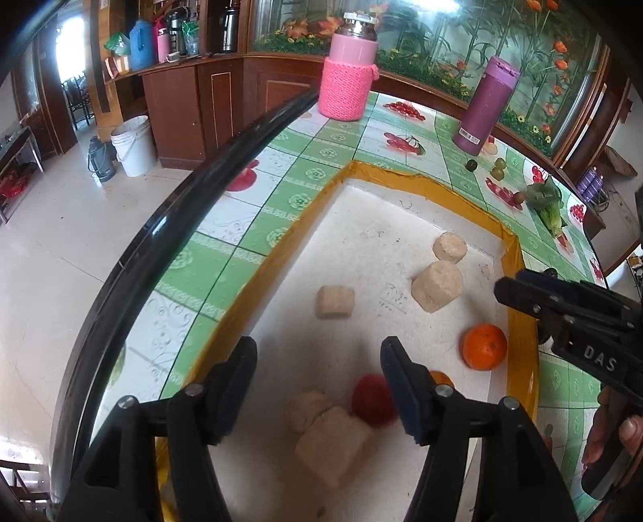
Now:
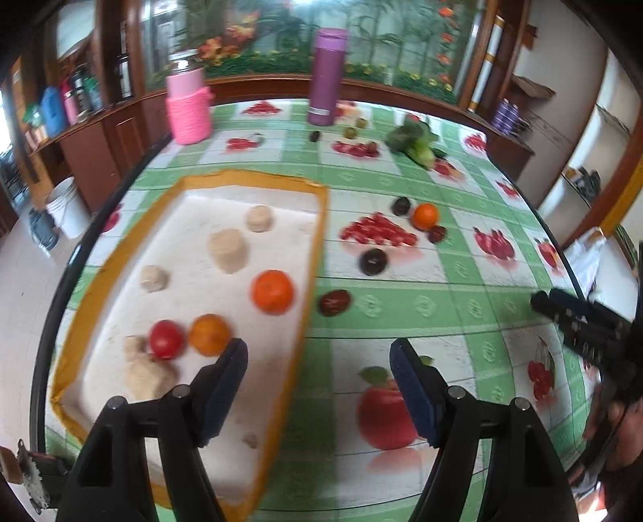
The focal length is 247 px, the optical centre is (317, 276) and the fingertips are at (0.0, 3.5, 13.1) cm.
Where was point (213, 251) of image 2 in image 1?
[435, 288]
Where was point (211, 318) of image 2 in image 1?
[444, 379]
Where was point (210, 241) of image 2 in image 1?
[434, 274]
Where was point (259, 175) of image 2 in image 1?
[458, 199]
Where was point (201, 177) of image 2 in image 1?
[384, 171]
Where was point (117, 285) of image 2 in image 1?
[276, 283]
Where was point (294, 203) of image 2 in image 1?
[478, 241]
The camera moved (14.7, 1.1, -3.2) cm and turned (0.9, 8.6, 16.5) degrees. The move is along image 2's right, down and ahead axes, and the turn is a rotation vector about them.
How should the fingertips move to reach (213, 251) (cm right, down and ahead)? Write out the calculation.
Same point in image 1: (435, 288)
Lens distortion: too large to triangulate
Depth ≈ 19.4 cm
Right of the camera ≈ -8.7 cm
Down from the camera ≈ -2.1 cm
From the fingertips = (right, down, depth) − fingertips = (-8.7, -2.1, 19.4) − (0.0, 3.5, 13.1) = (-8.7, -5.6, 6.3) cm
Between the fingers? no
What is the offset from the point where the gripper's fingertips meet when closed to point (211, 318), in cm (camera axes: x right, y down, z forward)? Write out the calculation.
Same point in image 1: (444, 379)
Lens distortion: too large to triangulate
Depth ≈ 16.6 cm
Right of the camera ≈ -7.7 cm
Down from the camera ≈ 3.0 cm
From the fingertips = (right, down, depth) − fingertips = (-7.7, 3.0, 16.6) − (0.0, 3.5, 13.1) = (-7.7, -0.5, 3.5) cm
Between the fingers? no
